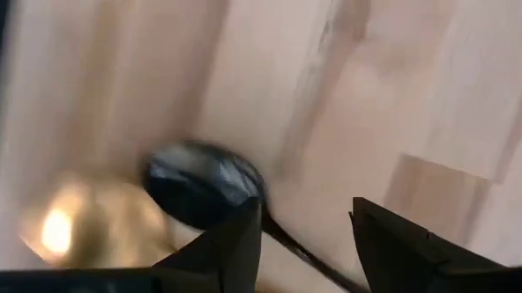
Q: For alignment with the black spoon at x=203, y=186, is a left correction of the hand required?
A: Yes.
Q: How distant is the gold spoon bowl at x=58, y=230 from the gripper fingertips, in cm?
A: 9.5 cm.
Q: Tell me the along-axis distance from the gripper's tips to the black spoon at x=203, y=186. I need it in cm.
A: 1.4 cm.
